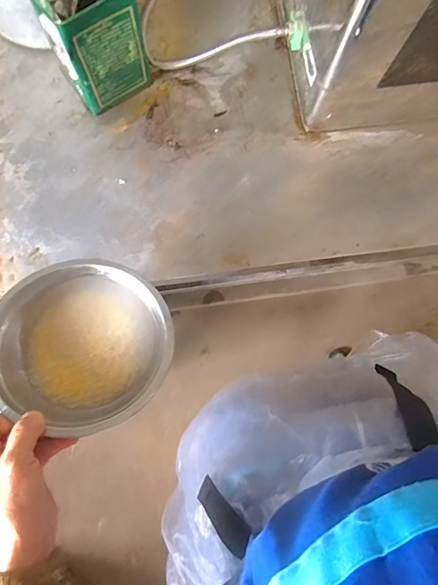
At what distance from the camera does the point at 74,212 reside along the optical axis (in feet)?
1.905

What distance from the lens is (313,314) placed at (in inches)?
49.53

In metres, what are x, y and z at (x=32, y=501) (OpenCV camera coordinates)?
(-0.145, 0.162, 0.315)

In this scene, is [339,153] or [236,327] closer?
[339,153]

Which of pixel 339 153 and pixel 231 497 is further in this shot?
pixel 339 153

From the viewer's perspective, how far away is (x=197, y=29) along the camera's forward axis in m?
0.663

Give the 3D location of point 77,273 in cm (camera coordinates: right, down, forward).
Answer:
(-15.6, -2.1, 44.0)

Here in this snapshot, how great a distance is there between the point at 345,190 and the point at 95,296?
0.400 meters

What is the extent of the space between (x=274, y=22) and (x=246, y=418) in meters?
0.631

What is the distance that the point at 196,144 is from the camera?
23.90 inches

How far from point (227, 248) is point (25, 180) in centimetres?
31.7

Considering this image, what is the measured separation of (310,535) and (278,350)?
1060 mm

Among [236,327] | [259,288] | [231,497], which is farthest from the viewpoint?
[236,327]

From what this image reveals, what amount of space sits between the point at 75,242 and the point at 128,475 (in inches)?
38.80

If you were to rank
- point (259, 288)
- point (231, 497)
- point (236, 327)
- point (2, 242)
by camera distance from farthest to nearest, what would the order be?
1. point (236, 327)
2. point (259, 288)
3. point (2, 242)
4. point (231, 497)

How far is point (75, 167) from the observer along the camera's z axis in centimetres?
58.9

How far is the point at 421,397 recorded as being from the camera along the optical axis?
18.95 inches

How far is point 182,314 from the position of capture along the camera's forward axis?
1355 millimetres

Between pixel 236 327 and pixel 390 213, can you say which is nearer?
pixel 390 213

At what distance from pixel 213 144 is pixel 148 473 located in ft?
3.578

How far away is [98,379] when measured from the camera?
432 millimetres

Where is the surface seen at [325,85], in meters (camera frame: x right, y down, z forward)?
(0.137, -0.266, 0.509)

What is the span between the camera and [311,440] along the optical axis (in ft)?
1.441
